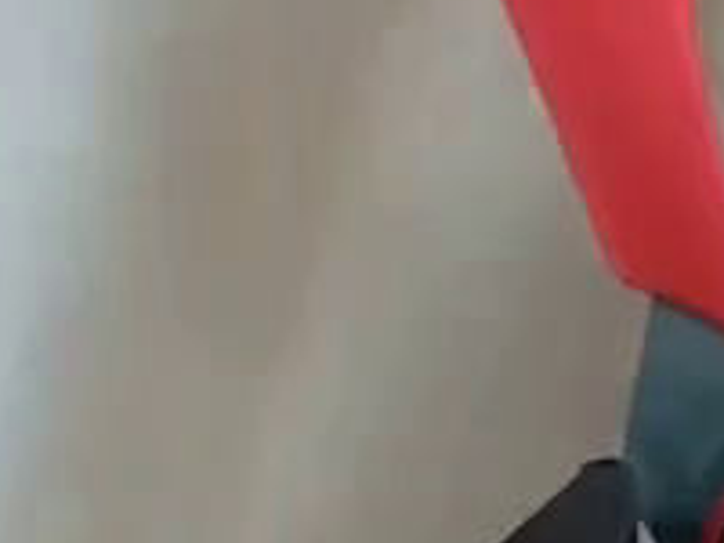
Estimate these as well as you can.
Estimate the camera's range to the surface at (x=103, y=59). A rough figure will do.
approximately 14 centimeters
Say the depth of the surface at (x=628, y=316). A rough figure will do.
approximately 12 centimeters
Looking at this photo, what's the depth of the surface at (x=472, y=164)? A rough figure will do.
approximately 13 centimeters
Give me the range from the camera to the surface at (x=559, y=457). A rough figure will do.
approximately 12 centimeters
Who is nearer to the camera, the surface at (x=92, y=255) or the surface at (x=649, y=16)?
the surface at (x=649, y=16)
